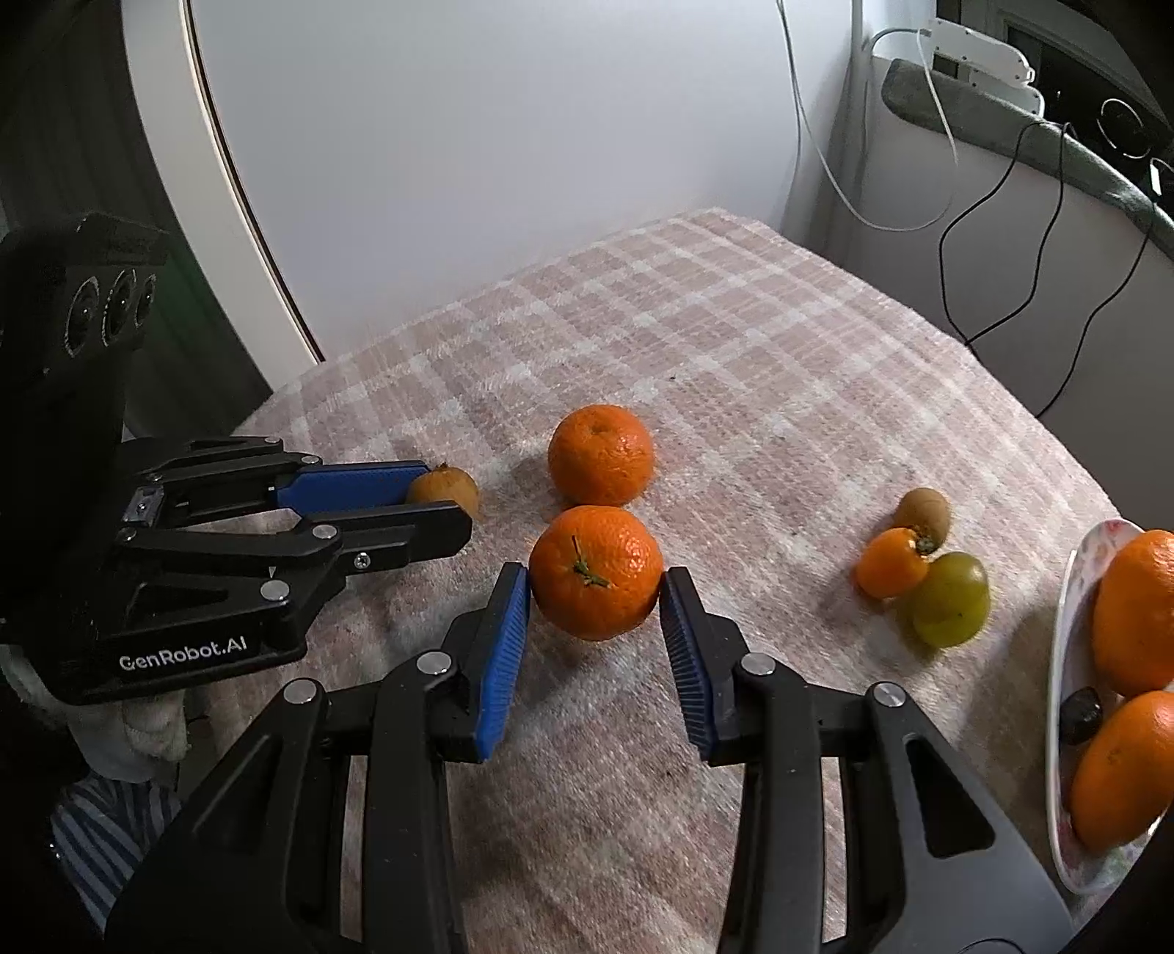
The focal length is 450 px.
Seen from in front of a backlit sign showing this photo, does the stemmed mandarin seen at 596,573 appear to the right or left of the small orange fruit seen at 891,561?
1) left
2) right
Answer: 1)
If the small orange fruit seen at 891,561 and the stemmed mandarin seen at 596,573 were packed into a tray keeping their left-to-right order from the photo, which end would the stemmed mandarin seen at 596,573 go in, left or right?
1) left
2) right
Answer: 1)
